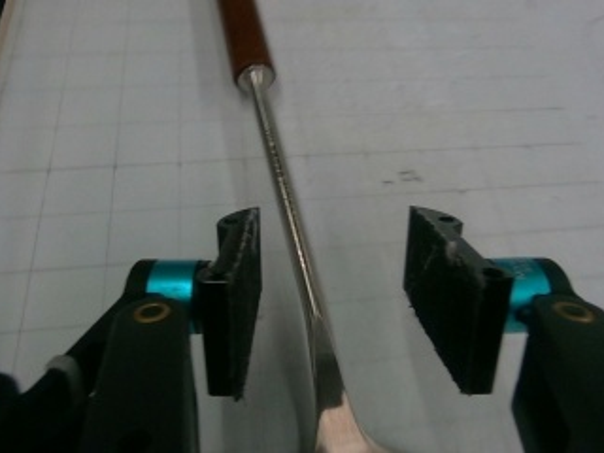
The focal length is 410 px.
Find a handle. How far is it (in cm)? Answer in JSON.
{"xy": [250, 53], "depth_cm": 16.9}
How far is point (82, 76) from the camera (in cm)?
17.1
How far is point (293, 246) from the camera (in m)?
0.143
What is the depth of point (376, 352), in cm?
13.0
